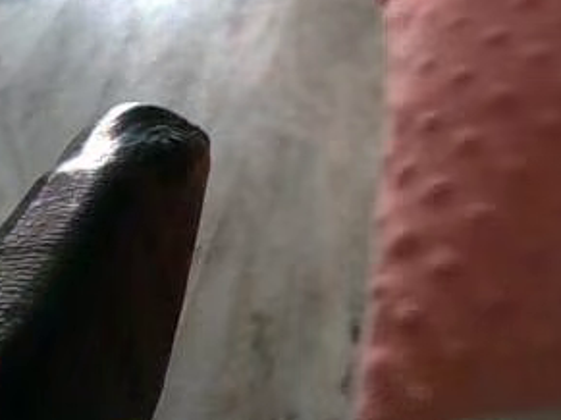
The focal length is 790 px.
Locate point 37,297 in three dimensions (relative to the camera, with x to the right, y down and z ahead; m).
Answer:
(-0.019, 0.007, 0.068)

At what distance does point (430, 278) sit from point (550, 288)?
37 mm

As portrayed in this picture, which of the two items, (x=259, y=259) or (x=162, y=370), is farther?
(x=259, y=259)

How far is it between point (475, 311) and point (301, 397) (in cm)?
41.5

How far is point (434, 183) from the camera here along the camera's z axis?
9.97 inches

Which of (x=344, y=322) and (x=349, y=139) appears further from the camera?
(x=349, y=139)

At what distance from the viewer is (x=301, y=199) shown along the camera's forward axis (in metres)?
0.73

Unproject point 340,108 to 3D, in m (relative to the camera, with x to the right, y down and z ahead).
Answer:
(0.060, -0.100, 0.782)

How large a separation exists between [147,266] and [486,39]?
0.21 m

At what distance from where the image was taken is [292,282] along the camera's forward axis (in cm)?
69.0

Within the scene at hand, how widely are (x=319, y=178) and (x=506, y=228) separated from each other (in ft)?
1.68

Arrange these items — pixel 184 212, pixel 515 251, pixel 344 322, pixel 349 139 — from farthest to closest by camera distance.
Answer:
1. pixel 349 139
2. pixel 344 322
3. pixel 515 251
4. pixel 184 212

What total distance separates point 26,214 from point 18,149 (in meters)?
0.83

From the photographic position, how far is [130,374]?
0.266 feet

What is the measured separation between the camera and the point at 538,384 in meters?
0.22

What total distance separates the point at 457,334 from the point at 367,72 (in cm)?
59.6

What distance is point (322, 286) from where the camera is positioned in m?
0.68

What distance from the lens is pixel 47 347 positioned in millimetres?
66

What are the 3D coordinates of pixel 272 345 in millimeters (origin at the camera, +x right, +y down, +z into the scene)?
(-3, 108, 661)

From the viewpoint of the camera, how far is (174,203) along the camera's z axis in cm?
9.3

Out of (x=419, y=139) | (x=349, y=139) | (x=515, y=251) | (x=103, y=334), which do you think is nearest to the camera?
(x=103, y=334)

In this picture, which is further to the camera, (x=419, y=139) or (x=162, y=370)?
(x=419, y=139)

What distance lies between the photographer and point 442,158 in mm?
255
